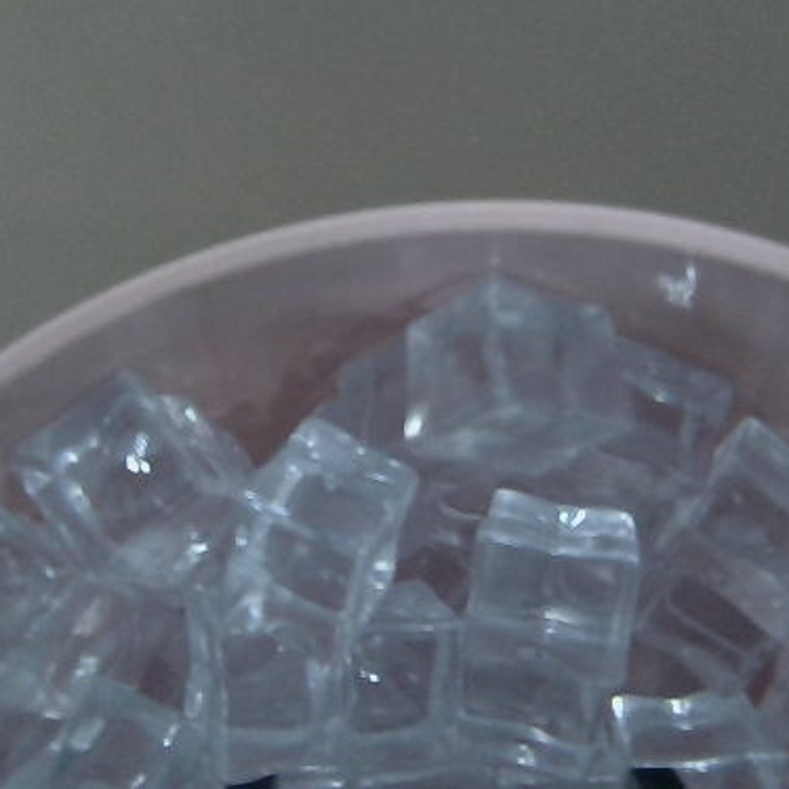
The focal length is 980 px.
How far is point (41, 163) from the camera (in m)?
0.21
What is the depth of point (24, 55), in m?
0.22
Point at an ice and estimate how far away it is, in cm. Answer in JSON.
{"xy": [133, 474], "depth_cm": 13.8}
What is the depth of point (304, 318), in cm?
13.6
